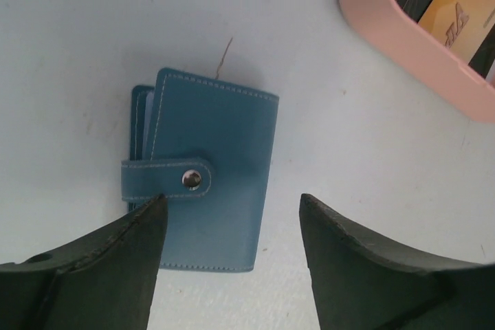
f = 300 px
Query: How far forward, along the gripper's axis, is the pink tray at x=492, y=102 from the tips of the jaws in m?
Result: approximately 0.073 metres
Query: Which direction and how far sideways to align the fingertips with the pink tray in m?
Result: 0.170 metres to the right
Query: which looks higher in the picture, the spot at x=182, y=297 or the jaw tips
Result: the jaw tips
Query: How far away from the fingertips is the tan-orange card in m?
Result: approximately 0.203 metres
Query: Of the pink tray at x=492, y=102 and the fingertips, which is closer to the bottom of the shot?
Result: the fingertips
